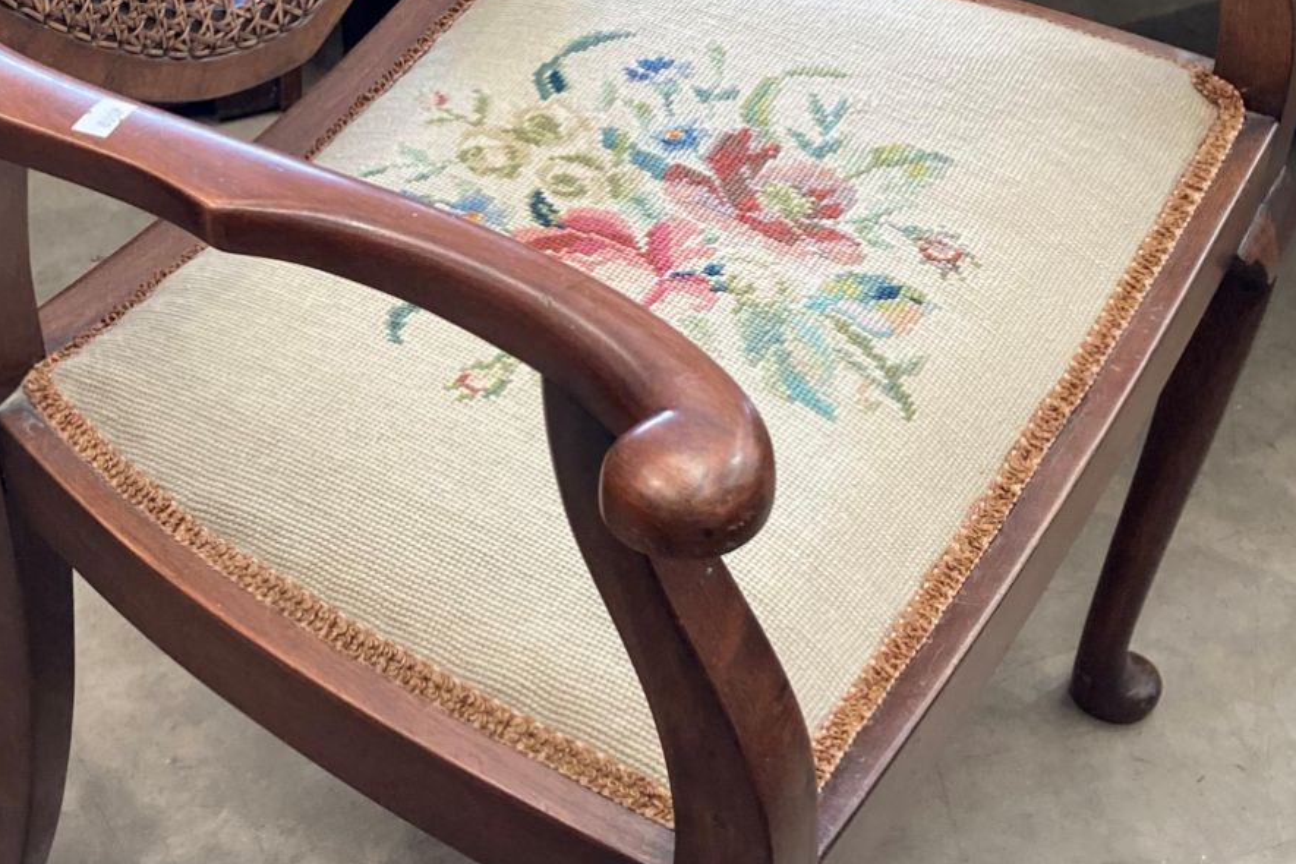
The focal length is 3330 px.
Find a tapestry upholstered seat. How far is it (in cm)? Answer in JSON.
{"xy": [746, 232], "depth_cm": 143.2}
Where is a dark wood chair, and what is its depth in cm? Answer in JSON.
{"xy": [546, 172], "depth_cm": 146.9}
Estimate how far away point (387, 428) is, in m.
1.34
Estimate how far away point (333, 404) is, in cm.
135.5
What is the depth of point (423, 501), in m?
1.32
